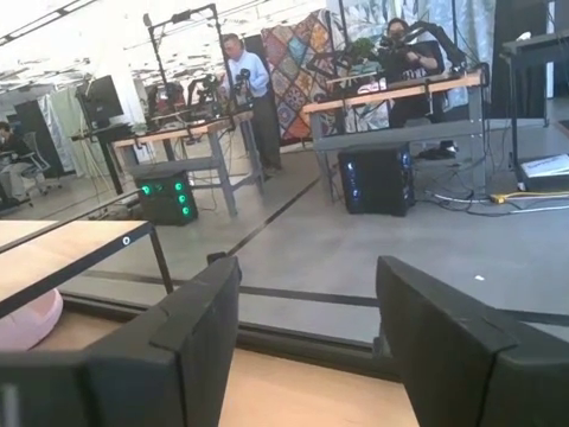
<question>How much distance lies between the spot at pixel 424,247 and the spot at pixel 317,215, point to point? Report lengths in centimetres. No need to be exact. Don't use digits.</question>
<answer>One hundred three centimetres.</answer>
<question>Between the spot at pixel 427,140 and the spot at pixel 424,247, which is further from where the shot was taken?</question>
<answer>The spot at pixel 427,140.</answer>
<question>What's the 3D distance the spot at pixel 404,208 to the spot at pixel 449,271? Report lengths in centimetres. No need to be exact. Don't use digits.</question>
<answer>Eighty-four centimetres.</answer>
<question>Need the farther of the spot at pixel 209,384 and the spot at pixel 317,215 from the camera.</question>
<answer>The spot at pixel 317,215.</answer>
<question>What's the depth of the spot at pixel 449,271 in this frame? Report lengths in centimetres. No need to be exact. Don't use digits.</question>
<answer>Two hundred centimetres.</answer>
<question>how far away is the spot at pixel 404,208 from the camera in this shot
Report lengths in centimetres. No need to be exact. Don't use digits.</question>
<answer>Two hundred seventy-six centimetres.</answer>
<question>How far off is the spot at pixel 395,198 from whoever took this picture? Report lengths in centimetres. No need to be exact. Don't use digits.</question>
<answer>Two hundred seventy-seven centimetres.</answer>
